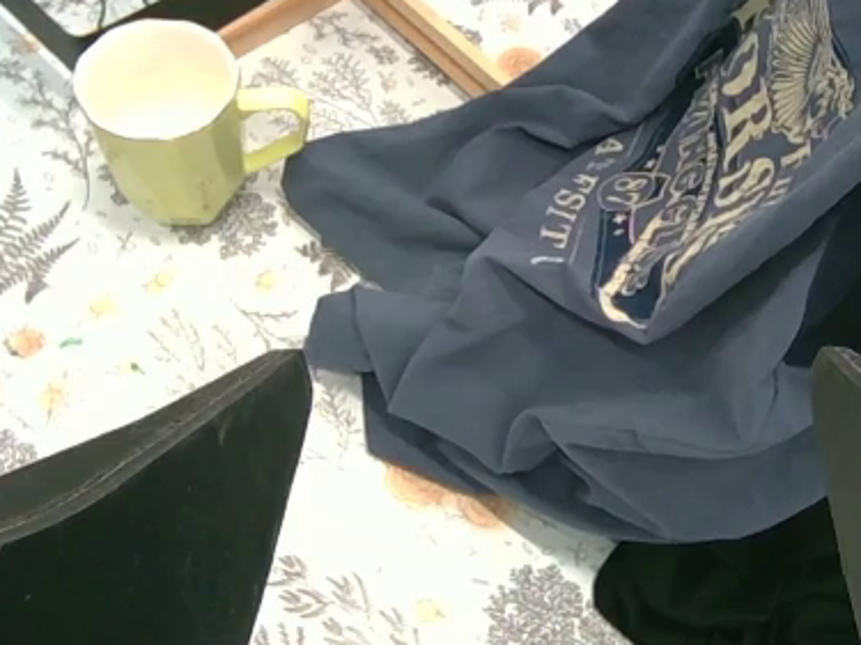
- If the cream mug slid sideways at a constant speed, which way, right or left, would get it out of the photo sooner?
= left
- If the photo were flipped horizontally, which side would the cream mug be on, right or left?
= right
